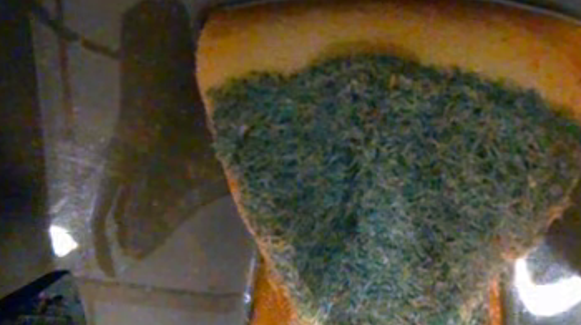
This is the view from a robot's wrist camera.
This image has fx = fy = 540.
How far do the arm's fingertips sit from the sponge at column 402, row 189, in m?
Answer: ~0.030 metres
